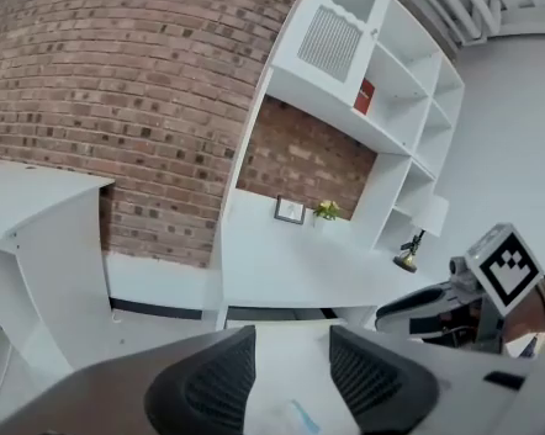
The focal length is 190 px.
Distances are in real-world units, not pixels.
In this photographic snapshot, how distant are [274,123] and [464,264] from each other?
866 millimetres

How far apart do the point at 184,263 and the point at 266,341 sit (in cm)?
71.8

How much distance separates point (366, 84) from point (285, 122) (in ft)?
1.424

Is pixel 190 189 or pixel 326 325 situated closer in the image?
pixel 326 325

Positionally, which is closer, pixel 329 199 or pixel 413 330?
pixel 413 330

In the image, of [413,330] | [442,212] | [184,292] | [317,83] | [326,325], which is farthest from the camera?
[184,292]

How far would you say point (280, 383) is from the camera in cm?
33.3

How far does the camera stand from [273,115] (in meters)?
0.816

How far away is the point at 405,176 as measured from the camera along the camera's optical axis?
0.746 meters

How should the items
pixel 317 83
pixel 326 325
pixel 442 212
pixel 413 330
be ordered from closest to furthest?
pixel 413 330 < pixel 326 325 < pixel 317 83 < pixel 442 212

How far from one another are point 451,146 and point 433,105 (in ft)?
1.944

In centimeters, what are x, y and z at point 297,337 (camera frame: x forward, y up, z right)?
(44.0, -32.3, 6.3)

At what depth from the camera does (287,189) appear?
0.956 meters

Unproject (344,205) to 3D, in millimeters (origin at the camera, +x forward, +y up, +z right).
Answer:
(1075, 79, 434)

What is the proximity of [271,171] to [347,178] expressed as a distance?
1.459ft

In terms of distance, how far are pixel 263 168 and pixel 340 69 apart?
1.733 feet

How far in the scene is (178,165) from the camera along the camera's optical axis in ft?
2.603

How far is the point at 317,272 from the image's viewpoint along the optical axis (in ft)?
1.538

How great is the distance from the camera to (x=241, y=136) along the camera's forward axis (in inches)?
26.98

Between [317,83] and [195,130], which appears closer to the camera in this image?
[317,83]

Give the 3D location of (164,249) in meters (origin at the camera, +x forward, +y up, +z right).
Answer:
(0.902, -0.158, -0.564)

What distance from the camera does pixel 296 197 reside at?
983 millimetres

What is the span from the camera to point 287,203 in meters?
0.882
